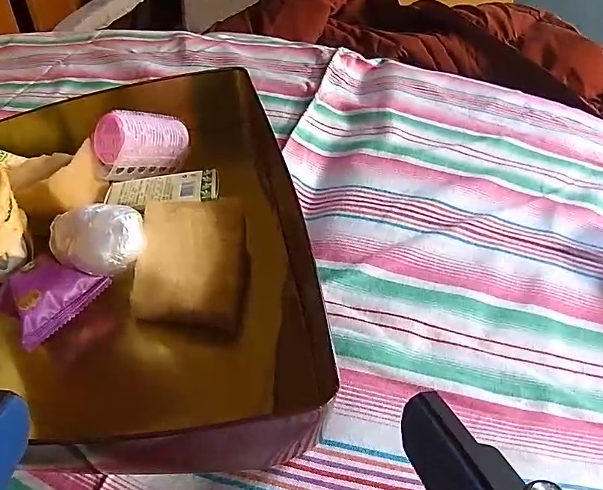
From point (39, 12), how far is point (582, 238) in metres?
1.366

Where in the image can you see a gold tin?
(303, 261)

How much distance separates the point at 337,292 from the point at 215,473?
0.117 meters

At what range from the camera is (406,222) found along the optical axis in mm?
295

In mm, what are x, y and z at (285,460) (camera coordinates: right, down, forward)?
(-4, 93, 184)

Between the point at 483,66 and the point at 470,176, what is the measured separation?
10.67 inches

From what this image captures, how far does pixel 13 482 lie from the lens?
0.552ft

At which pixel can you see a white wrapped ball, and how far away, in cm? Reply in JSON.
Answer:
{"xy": [101, 239], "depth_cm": 21.3}

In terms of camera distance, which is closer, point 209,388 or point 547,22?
point 209,388

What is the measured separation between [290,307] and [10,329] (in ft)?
0.545

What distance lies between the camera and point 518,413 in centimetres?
20.9

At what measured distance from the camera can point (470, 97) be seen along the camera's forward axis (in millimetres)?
418

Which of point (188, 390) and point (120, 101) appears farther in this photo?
point (120, 101)

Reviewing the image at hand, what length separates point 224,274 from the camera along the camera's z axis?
22.6 centimetres

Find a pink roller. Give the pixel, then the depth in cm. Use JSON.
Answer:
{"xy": [142, 149], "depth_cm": 27.5}

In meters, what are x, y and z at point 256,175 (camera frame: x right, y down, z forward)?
(-0.031, -0.049, 0.322)

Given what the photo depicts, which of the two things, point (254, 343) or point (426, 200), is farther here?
point (426, 200)

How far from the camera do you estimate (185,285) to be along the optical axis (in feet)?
0.721

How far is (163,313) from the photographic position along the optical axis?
22.1cm

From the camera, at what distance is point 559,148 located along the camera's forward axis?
1.219 ft
